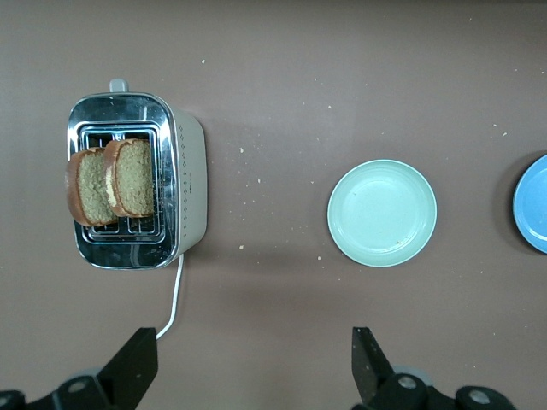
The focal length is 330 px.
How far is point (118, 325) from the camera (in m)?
0.672
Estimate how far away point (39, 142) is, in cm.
63.9
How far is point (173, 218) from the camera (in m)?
0.465
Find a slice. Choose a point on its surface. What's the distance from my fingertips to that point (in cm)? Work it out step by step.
Where the fingertips would meet: at (255, 333), depth: about 16.4 cm
Slice: at (128, 160), depth: about 43.3 cm
Forward = object depth - fingertip depth = 43.3 - 16.4 = 26.9 cm
Right of the fingertips: about -18.4 cm
Down from the fingertips: about -12.6 cm
Distance = sqrt(forward^2 + right^2 + down^2) = sqrt(26.9^2 + (-18.4)^2 + (-12.6)^2) = 34.9 cm
